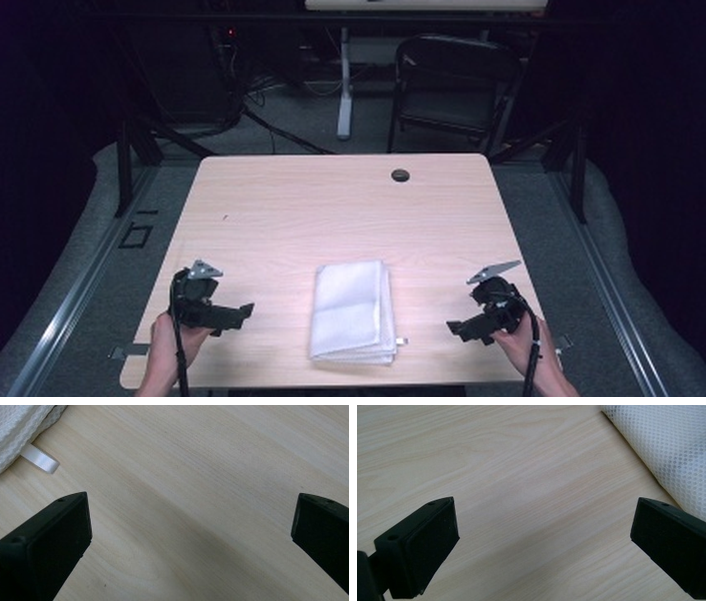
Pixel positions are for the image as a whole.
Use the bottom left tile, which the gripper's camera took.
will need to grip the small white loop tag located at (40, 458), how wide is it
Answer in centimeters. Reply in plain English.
The breadth of the small white loop tag located at (40, 458) is about 1.3 centimetres.
